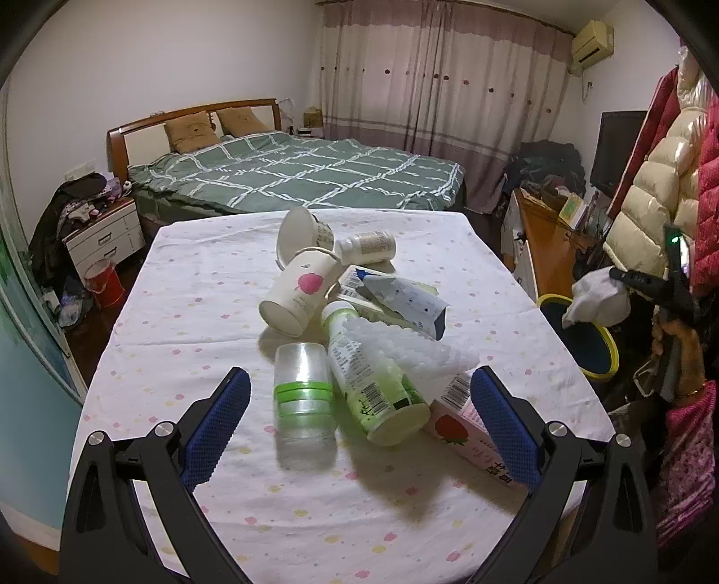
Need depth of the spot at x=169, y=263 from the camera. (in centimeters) Maybe 37.8 centimeters.
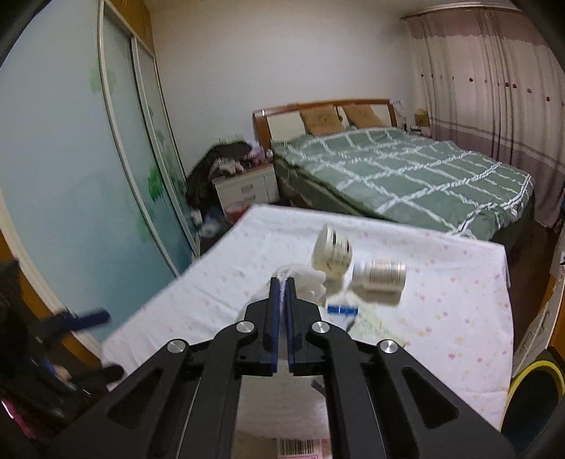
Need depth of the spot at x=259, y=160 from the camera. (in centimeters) Maybe 206.9 centimeters.
